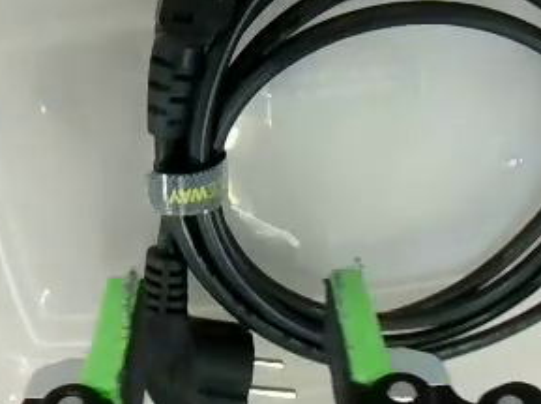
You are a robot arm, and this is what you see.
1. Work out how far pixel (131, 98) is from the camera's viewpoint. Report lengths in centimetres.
Approximately 19.7 cm
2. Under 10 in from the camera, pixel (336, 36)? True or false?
True
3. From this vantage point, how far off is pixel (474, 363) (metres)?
Approximately 0.260 m
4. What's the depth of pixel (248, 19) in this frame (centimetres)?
Approximately 17.4 cm
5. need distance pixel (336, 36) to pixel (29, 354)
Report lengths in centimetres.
Approximately 16.4 cm
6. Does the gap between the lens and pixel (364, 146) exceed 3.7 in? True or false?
True
